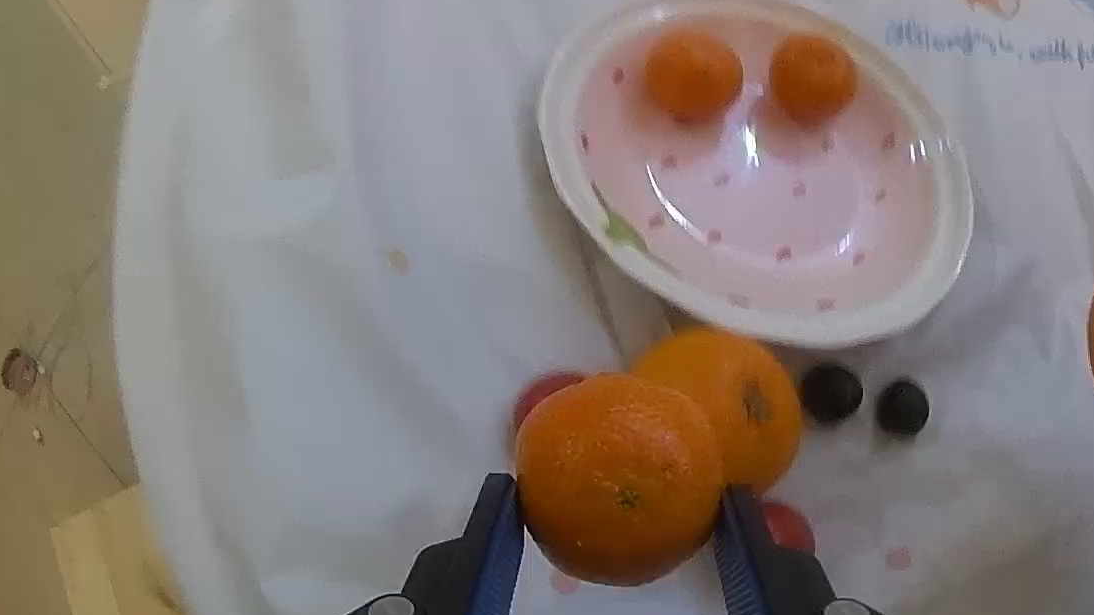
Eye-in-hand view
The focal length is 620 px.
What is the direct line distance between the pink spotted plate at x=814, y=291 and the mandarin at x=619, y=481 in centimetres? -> Approx. 16.8 centimeters
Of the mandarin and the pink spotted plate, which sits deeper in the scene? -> The pink spotted plate
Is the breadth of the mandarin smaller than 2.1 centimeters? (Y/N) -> N
